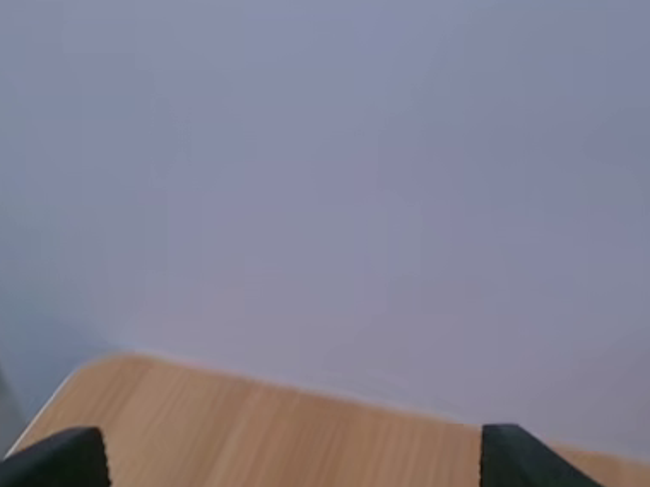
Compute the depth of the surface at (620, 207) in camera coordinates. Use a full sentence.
Relative to the camera, the surface at (620, 207) sits at a depth of 353 mm.
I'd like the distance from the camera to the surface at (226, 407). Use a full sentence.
Seen from the camera, the surface at (226, 407) lies at a depth of 442 mm.
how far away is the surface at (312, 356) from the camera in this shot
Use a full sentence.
The photo places the surface at (312, 356) at a depth of 476 mm.
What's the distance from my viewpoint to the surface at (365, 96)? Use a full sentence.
In camera coordinates, the surface at (365, 96) has a depth of 362 mm.
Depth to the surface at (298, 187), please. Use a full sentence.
From where the picture was taken, the surface at (298, 187) is about 407 mm away.
